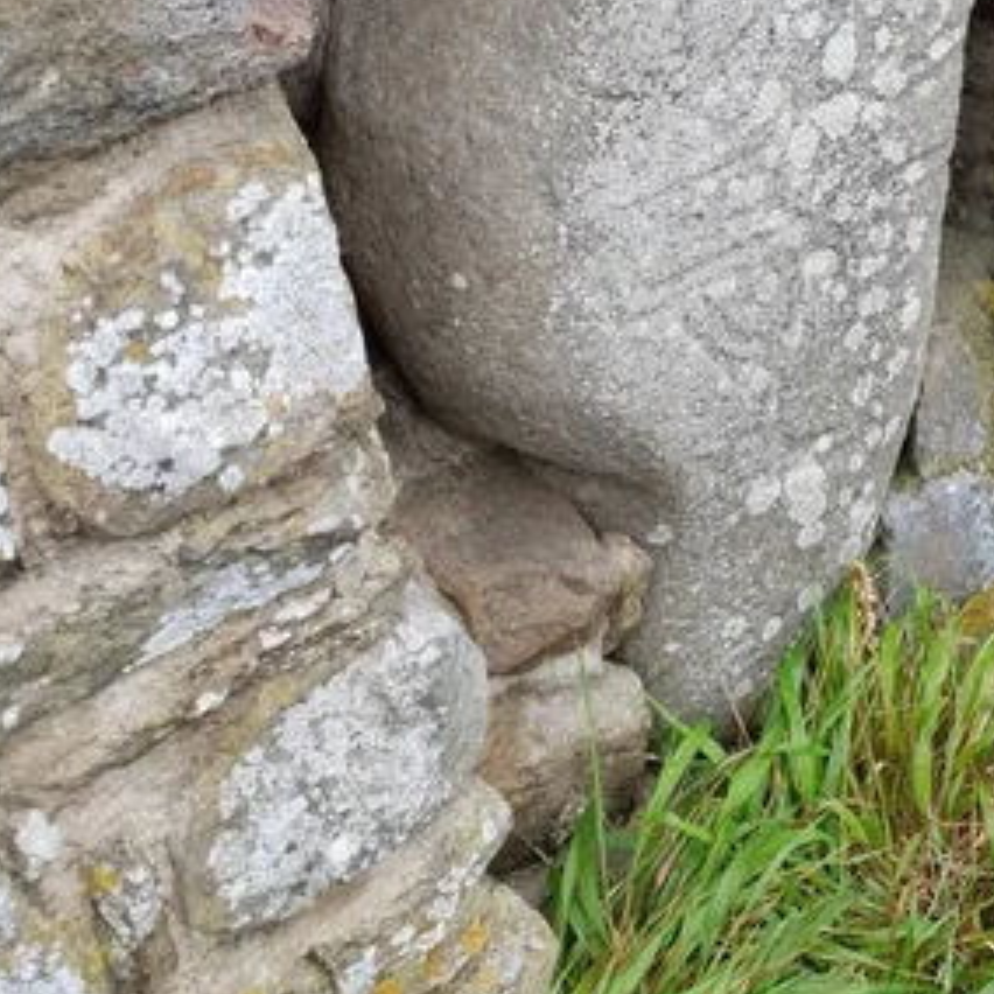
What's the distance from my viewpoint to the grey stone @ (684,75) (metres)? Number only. 2.69
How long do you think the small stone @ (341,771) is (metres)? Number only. 0.28
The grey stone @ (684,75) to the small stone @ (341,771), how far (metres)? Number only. 0.68
